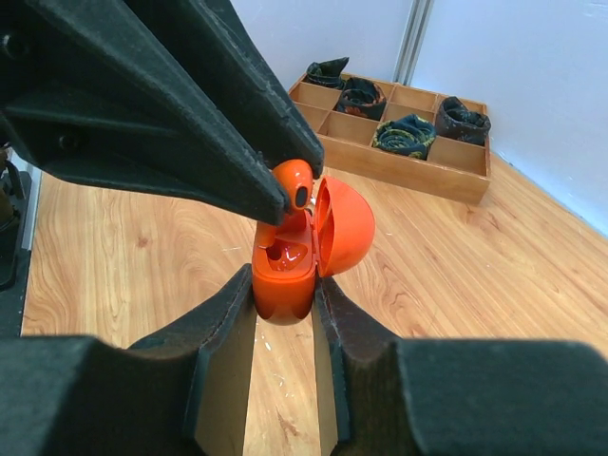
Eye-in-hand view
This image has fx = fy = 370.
The actual distance between point (341, 345) and point (433, 89) is close to 846 mm.
The depth of point (357, 120) is 602 mm.
The Euclidean distance from point (301, 367) to point (469, 310) measures 198 mm.
Of the two, point (301, 367) and point (341, 345), the one nearest the camera is point (341, 345).
